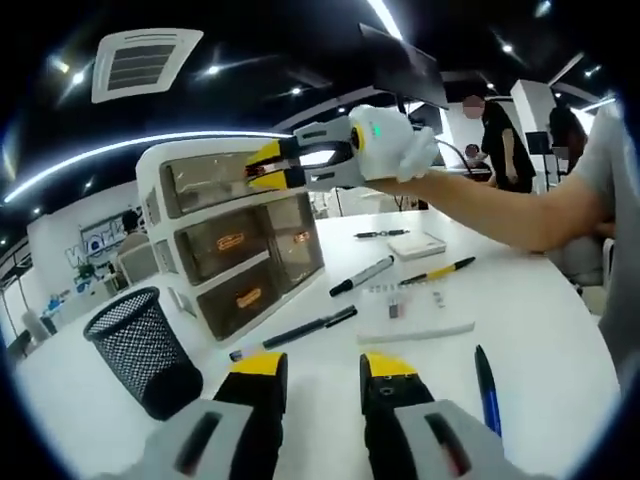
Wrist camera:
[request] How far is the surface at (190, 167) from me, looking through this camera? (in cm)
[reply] 17.3cm.
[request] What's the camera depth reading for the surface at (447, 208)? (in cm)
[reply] 25.7cm.
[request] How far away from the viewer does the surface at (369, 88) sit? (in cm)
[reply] 318.7cm.
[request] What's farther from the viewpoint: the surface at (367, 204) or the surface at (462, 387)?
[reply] The surface at (367, 204).
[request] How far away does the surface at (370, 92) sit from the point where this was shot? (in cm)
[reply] 322.7cm.
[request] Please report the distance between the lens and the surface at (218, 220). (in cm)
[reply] 20.4cm.
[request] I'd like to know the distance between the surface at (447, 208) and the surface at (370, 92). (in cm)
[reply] 437.4cm.
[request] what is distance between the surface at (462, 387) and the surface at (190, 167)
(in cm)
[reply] 30.5cm.
